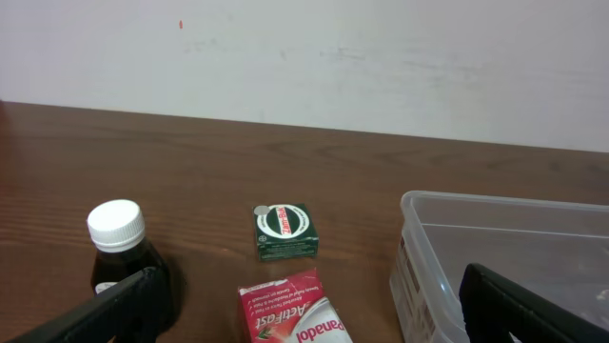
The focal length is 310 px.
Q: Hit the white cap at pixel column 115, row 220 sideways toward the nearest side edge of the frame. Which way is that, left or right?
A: left
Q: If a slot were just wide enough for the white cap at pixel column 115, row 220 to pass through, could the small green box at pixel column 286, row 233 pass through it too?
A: no
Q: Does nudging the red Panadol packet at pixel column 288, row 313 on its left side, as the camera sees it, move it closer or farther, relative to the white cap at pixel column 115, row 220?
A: farther
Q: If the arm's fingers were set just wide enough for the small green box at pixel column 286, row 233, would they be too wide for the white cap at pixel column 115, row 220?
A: yes
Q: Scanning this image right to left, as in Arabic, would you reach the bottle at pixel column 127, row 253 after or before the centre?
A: after
